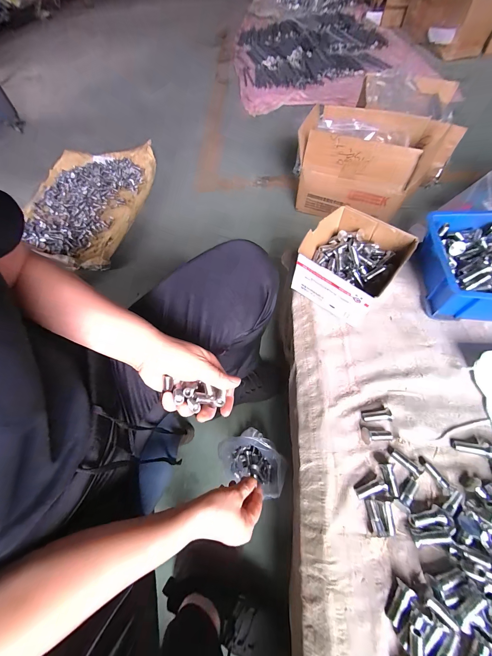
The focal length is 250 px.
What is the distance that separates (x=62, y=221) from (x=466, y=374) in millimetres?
1378

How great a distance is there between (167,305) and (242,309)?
0.108 metres

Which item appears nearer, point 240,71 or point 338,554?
point 338,554

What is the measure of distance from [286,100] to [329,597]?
2.077 meters

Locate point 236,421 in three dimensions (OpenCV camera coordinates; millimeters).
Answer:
(-24, 234, 633)

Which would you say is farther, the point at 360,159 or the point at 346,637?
the point at 360,159

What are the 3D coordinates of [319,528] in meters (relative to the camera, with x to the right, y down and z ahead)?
(0.085, 0.232, 0.293)

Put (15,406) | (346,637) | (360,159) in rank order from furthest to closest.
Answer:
1. (360,159)
2. (346,637)
3. (15,406)

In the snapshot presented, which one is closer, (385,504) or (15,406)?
(15,406)

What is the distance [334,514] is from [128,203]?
1274mm

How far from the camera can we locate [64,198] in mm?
1135

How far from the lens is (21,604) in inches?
8.51

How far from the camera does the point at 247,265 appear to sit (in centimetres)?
35.7

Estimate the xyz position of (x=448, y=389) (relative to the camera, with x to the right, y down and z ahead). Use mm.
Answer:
(285, 86, 357)

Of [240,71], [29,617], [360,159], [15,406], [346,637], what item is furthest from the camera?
[240,71]

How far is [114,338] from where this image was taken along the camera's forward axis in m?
0.287

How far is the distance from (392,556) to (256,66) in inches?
105.27

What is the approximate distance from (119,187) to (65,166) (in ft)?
1.130

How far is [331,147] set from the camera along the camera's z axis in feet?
2.676

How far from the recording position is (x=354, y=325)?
409 mm

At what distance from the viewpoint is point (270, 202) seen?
4.061ft

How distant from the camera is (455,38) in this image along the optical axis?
67.30 inches

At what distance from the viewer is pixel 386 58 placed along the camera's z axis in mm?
1910
